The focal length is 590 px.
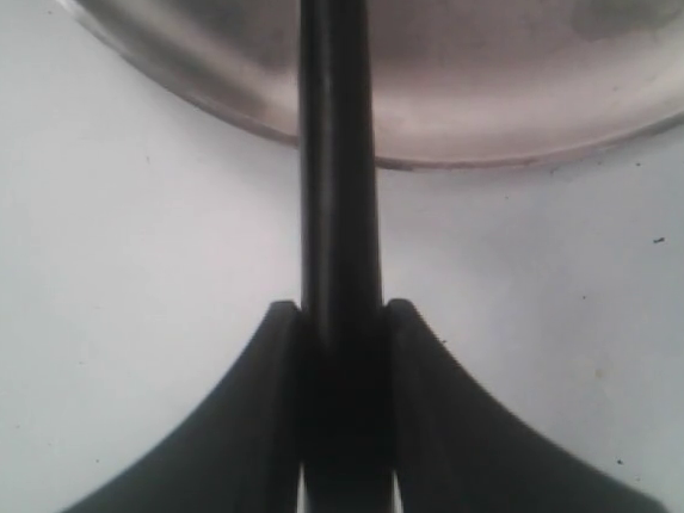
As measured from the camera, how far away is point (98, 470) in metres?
0.18

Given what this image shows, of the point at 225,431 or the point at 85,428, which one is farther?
the point at 85,428

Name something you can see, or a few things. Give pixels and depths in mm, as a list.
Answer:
- knife (339, 138): 109 mm

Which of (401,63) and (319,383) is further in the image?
(401,63)

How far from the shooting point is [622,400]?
0.579ft

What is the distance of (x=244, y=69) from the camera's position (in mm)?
156

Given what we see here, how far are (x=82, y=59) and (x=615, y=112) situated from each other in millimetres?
146

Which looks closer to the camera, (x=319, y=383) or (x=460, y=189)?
(x=319, y=383)

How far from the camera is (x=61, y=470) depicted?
0.18 m

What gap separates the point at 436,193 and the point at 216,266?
66mm

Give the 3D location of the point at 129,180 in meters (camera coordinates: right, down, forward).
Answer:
(-0.060, -0.022, 0.166)

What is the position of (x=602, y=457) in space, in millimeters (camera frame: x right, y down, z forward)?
(76, 59, 180)

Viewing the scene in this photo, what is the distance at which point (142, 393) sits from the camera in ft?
0.59

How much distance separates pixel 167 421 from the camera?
0.18 m

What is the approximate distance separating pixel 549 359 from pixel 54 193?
0.493 feet

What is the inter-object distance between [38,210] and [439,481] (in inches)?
5.74

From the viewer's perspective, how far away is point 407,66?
0.16 meters

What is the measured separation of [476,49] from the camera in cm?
15.7
